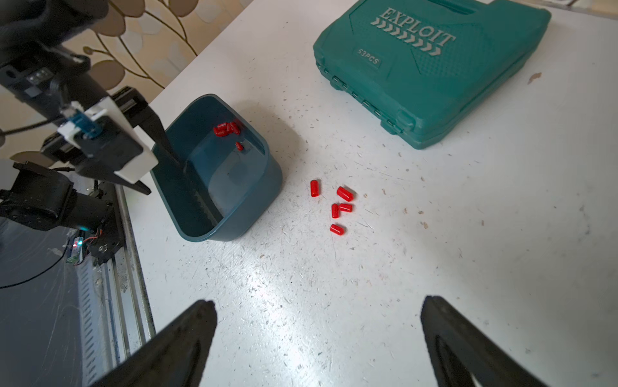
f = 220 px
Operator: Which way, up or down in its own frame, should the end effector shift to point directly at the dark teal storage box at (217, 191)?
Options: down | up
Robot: down
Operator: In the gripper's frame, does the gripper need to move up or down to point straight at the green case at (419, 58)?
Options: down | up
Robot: up
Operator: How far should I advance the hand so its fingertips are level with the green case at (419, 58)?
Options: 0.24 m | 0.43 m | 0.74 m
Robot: 0.24 m
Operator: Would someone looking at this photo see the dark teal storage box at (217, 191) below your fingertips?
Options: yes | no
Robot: no
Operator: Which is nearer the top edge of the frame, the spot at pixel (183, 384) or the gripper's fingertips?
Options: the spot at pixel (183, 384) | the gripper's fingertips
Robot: the gripper's fingertips
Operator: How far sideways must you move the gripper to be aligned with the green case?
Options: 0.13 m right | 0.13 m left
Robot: 0.13 m right
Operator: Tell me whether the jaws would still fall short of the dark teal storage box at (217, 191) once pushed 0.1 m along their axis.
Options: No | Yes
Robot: Yes
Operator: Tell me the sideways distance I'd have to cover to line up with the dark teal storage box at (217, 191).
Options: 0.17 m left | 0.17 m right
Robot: 0.17 m left
